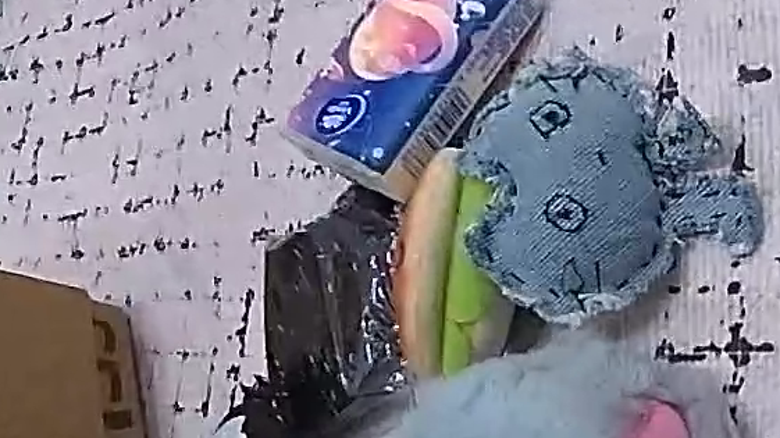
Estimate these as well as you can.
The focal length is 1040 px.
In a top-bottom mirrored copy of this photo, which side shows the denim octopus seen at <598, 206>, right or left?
right
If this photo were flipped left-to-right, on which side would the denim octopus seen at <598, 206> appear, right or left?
left
